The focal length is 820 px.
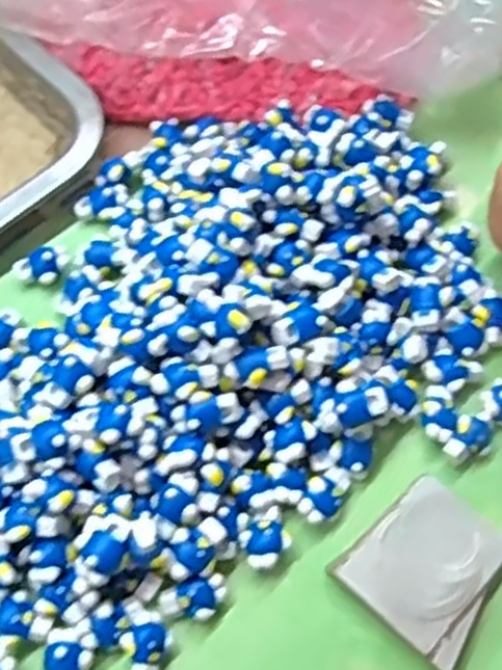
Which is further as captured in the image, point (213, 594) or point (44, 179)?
point (44, 179)

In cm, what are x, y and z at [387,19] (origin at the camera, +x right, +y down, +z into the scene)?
(5.7, -13.2, 34.1)

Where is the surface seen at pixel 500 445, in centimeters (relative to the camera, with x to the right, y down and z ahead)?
(9.3, 4.1, 30.8)

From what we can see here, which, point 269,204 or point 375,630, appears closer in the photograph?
point 375,630

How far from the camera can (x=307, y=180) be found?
12.23 inches

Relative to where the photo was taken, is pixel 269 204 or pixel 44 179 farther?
pixel 44 179

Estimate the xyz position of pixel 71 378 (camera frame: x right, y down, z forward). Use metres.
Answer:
(-0.063, 0.015, 0.282)

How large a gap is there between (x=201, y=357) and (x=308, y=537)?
74 mm

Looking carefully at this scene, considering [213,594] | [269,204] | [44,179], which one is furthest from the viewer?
[44,179]

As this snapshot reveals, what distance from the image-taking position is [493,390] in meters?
0.31

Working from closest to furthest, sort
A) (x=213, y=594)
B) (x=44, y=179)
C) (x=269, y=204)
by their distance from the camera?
(x=213, y=594), (x=269, y=204), (x=44, y=179)

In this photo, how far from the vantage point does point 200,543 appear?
270 mm

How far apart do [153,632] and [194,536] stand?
0.109ft

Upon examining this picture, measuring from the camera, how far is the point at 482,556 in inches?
11.03

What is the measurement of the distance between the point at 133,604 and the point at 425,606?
3.83 inches

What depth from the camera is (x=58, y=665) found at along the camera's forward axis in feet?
0.85

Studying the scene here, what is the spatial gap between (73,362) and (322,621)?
0.404 ft

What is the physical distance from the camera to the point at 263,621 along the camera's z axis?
27.7 centimetres

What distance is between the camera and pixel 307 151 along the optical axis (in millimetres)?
332

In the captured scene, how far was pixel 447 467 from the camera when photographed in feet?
0.99

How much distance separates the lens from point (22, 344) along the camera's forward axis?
312mm

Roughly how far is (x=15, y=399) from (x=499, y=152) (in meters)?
0.24
